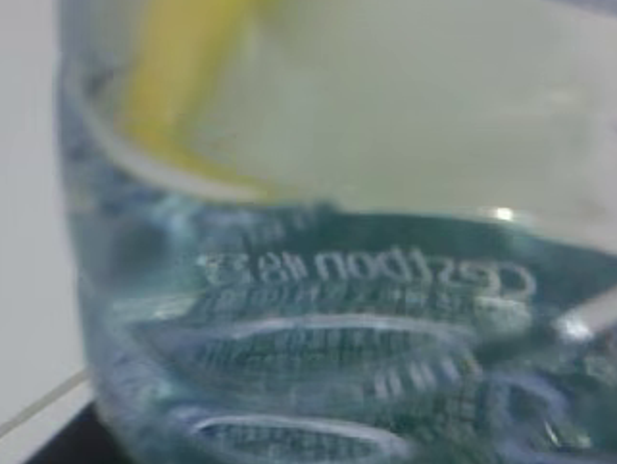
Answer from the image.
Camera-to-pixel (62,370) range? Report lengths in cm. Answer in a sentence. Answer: That's 48.8 centimetres.
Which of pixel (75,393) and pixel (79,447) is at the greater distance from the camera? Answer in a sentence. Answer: My answer is pixel (75,393).
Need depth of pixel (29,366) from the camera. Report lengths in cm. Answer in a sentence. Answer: It's roughly 49.9 centimetres from the lens.
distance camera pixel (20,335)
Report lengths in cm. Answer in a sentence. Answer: It's about 51.6 centimetres away.
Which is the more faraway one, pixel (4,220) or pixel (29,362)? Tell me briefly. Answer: Farther: pixel (4,220)
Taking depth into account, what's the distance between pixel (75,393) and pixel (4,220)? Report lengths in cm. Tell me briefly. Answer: Looks like 15.4 centimetres.
